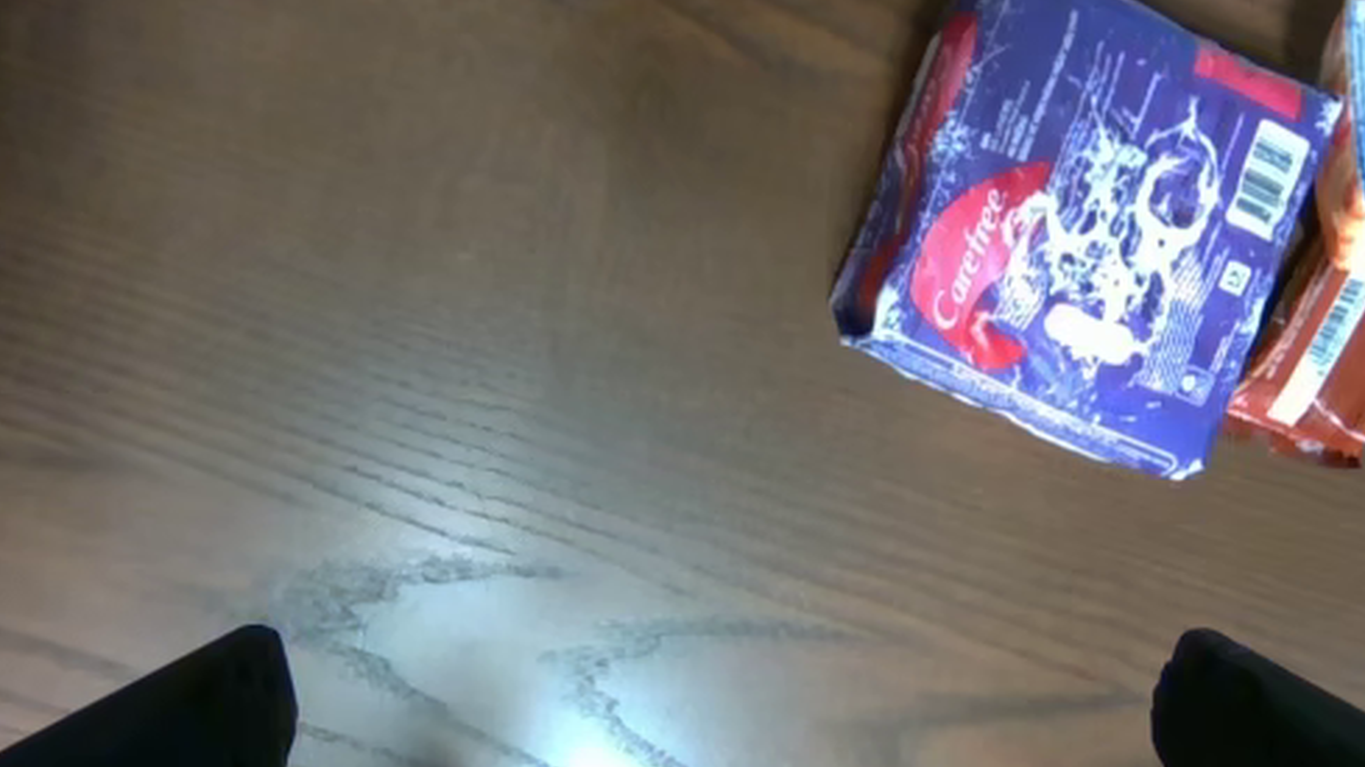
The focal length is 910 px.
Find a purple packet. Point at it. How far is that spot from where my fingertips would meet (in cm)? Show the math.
Where the fingertips would meet: pixel (713, 679), depth ≈ 9.5 cm
Purple packet: pixel (1059, 271), depth ≈ 25.7 cm
Forward = object depth - fingertip depth = 25.7 - 9.5 = 16.2 cm
Right of the fingertips ≈ 9.6 cm
Down from the fingertips ≈ -5.8 cm
Distance = √(forward² + right² + down²) = √(16.2² + 9.6² + (-5.8)²) = 19.7 cm
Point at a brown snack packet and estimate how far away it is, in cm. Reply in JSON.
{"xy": [1313, 389], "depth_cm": 30.6}
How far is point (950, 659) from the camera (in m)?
0.332
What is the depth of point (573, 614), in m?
0.314
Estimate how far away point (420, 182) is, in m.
0.292
